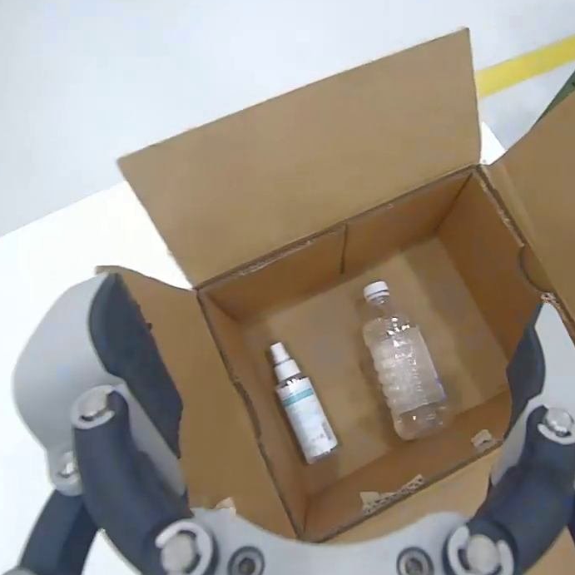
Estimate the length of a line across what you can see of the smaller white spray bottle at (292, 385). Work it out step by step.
Physical size ≈ 13.7 cm
Endpoints: (274, 343), (323, 455)
Size in pixels = √((323 − 274)² + (455 − 343)²) = 122 px
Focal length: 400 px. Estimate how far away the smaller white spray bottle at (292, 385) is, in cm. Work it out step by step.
Depth = focal length × physical size / size in pixels = 400 × 13.7 / 122 = 44.9 cm
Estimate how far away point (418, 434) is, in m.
0.445
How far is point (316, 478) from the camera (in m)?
0.455
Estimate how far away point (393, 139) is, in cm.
35.5
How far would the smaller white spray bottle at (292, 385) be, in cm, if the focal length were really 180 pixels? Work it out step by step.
Depth = focal length × physical size / size in pixels = 180 × 13.7 / 122 = 20.2 cm
